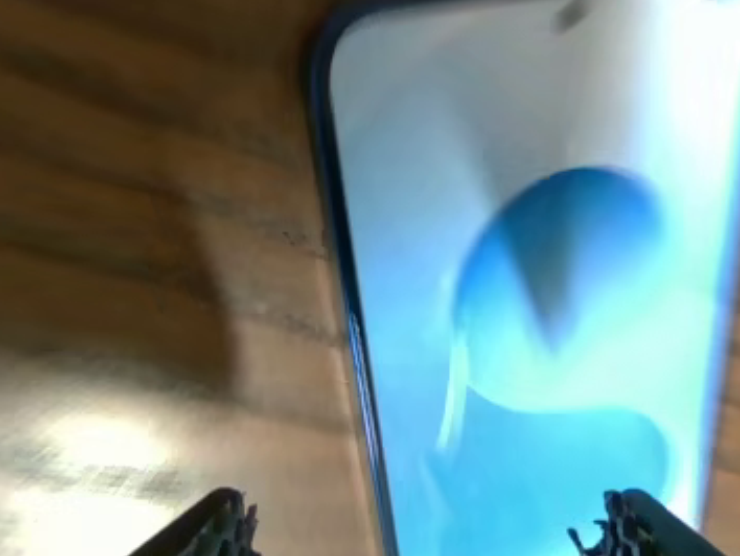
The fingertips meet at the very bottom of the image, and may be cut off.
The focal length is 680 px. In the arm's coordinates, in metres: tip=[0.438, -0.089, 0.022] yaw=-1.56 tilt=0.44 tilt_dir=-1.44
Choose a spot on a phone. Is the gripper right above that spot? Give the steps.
Phone: at (538, 109)
Spot straight below the gripper: (353, 432)
Error right in the image ≈ 0.028 m
Error up in the image ≈ 0.054 m
Image right, in the arm's axes = (cos(yaw), sin(yaw)) = (cos(-1.56), sin(-1.56)) = (0.011, -1.000)
Image up, in the arm's axes = (-sin(yaw), cos(yaw)) = (1.000, 0.011)
Move = error right × image right + error up × image up = 0.028 × (0.011, -1.000) + 0.054 × (1.000, 0.011) = (0.054, -0.027) m
New position = tip + move = (0.438, -0.089) + (0.054, -0.027) = (0.492, -0.116) m
Length of the move = √(0.054² + (-0.027)²) = 0.060 m
Lined up (within 0.02 m)? 0.060 ≥ 0.02, so no
